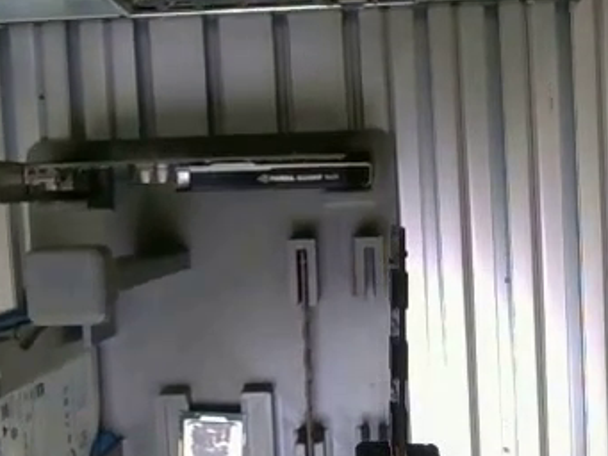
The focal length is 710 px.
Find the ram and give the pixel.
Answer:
(394, 332)

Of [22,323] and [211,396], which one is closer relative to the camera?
[22,323]

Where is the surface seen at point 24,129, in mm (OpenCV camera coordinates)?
(-158, -56, 410)

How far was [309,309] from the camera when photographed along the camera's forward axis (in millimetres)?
396

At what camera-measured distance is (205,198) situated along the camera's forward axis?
39.8 cm

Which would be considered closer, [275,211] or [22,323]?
[22,323]

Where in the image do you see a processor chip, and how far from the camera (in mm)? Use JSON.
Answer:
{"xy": [211, 446], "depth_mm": 392}

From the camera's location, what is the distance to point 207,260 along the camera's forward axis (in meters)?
0.40

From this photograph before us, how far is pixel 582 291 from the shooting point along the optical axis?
391mm

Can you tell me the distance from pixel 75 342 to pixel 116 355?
3.4 cm

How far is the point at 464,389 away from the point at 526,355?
0.133ft

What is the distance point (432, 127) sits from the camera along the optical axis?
0.39 meters

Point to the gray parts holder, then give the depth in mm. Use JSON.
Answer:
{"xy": [223, 332], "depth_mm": 400}

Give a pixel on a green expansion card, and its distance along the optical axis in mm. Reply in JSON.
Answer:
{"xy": [197, 173], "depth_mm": 324}

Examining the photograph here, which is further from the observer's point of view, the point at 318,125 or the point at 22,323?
the point at 318,125

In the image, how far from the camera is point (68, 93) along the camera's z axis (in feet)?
1.34

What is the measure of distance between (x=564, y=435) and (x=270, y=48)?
277 mm

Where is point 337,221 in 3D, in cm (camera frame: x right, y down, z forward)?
(1.9, -0.3, 39.4)

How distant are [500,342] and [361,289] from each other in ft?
0.28

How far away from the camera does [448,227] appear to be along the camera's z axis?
39.3cm

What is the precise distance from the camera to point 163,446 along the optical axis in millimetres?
394
